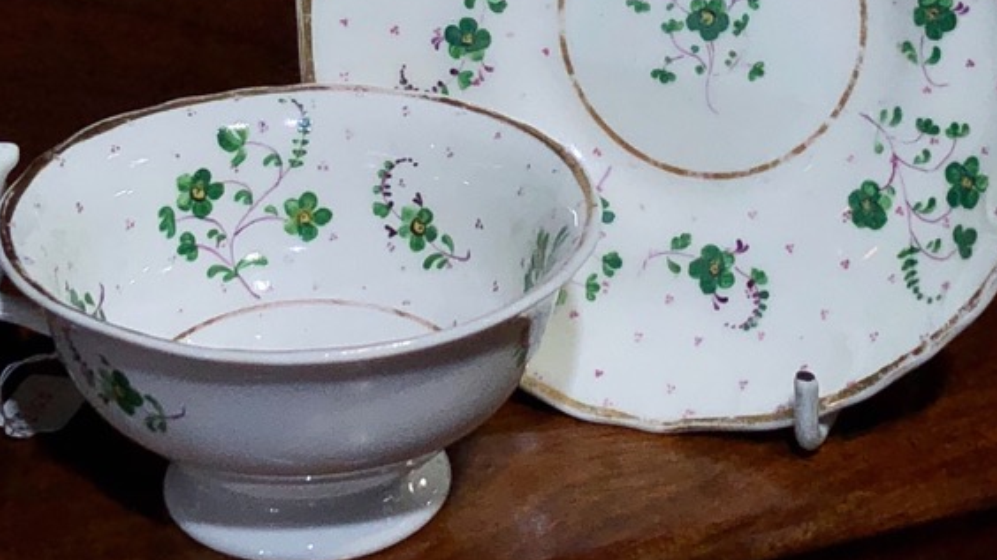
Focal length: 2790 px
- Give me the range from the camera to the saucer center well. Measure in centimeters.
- 50.2 centimetres
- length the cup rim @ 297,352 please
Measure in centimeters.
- 9.4 centimetres
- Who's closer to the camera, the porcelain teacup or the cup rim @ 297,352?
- The cup rim
